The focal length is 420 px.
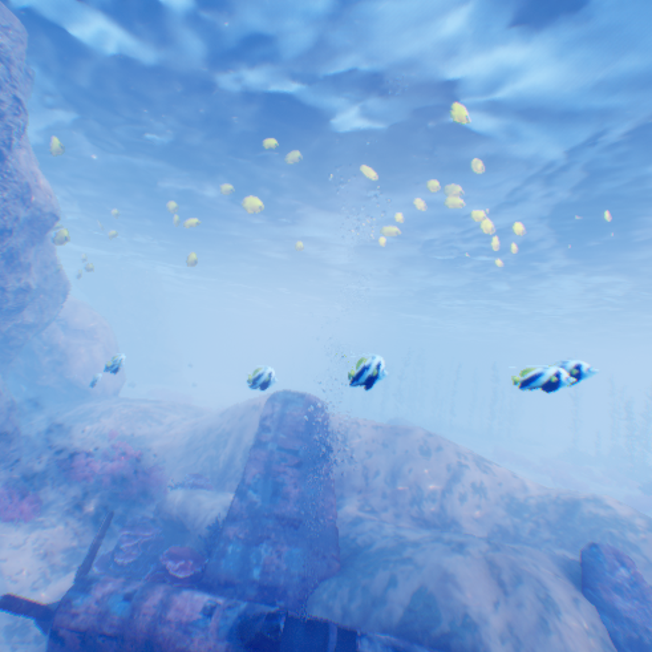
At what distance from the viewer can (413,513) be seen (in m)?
11.2

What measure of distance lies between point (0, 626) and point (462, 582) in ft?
27.0

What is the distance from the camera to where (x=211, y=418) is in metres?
16.0

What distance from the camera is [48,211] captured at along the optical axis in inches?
511

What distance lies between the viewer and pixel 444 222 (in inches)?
846

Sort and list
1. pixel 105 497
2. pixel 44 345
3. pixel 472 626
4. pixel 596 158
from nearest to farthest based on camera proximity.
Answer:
pixel 472 626, pixel 105 497, pixel 596 158, pixel 44 345

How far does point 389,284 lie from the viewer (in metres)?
38.5

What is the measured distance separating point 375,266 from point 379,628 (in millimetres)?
27110

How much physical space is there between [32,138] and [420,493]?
20.8m

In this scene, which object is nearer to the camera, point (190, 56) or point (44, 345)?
point (190, 56)

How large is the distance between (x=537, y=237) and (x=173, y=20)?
18916 mm

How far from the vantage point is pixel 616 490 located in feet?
87.6

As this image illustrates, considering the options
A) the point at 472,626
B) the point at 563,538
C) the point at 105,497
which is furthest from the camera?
the point at 105,497

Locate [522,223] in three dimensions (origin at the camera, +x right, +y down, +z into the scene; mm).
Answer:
(9198, -4873, 20405)

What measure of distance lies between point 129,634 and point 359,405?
53054 mm

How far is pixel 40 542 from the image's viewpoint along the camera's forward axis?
408 inches

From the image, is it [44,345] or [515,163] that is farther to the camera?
[44,345]

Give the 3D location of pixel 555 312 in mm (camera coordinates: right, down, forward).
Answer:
(21255, -1358, 40938)

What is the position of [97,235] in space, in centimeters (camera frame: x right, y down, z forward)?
(-1947, -772, 3466)

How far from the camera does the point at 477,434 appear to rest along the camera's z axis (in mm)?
43730

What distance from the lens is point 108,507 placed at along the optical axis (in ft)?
40.2

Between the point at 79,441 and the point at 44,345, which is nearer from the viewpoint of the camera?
the point at 79,441

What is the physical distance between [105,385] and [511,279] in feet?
89.1
